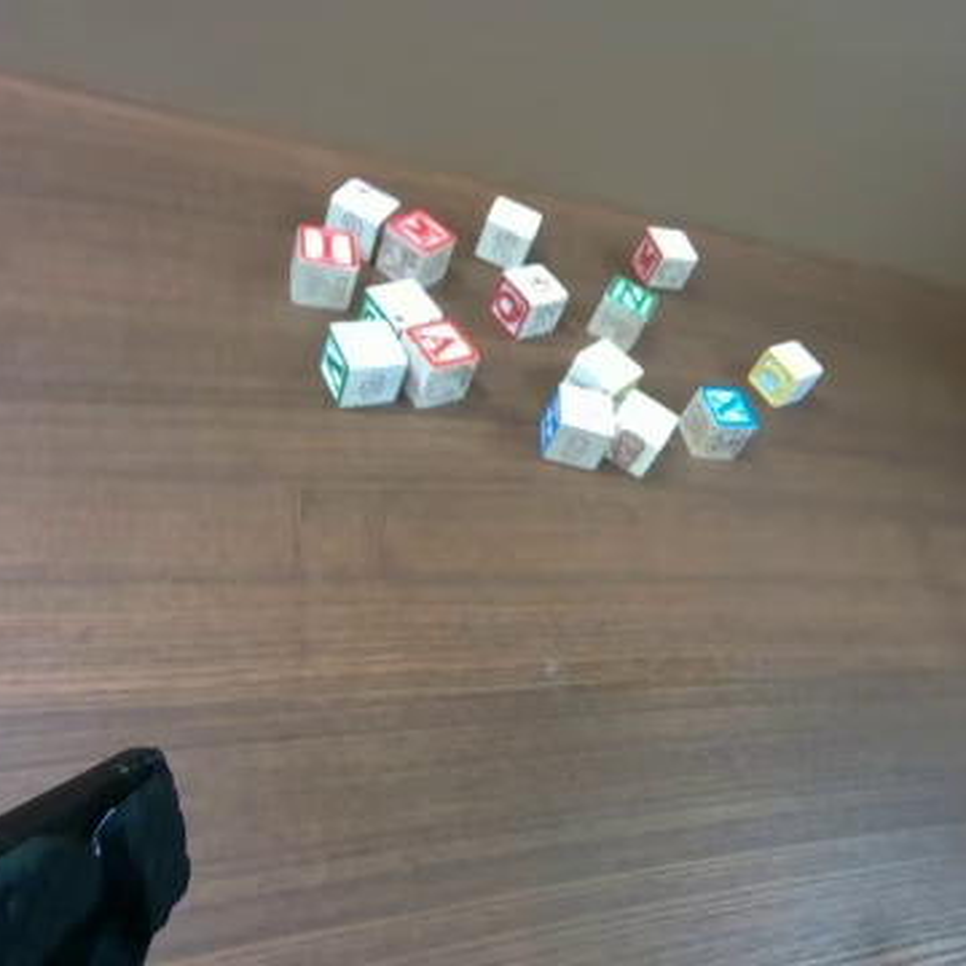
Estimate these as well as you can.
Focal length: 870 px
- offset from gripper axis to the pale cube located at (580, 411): 1.1 centimeters left, 9.2 centimeters down
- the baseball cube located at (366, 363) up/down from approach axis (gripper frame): 5.8 centimeters down
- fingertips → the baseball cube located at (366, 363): 34.8 centimeters
